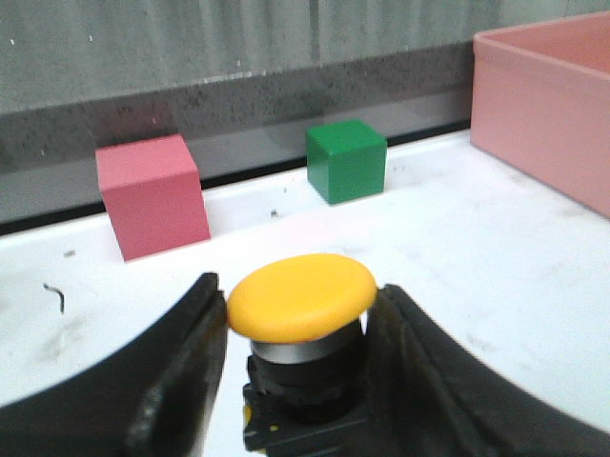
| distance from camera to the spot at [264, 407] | 0.112 m |
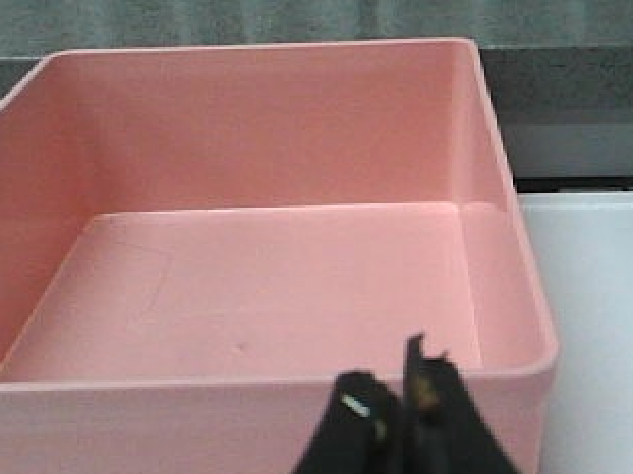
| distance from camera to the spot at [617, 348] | 0.453 m |
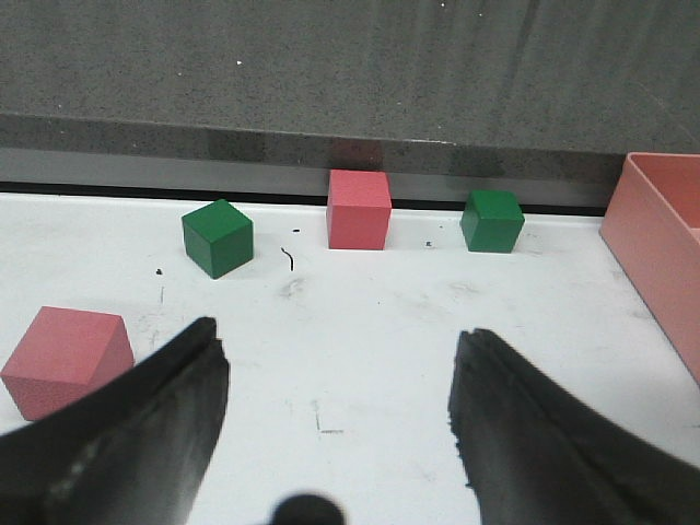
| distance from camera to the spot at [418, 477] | 0.394 m |
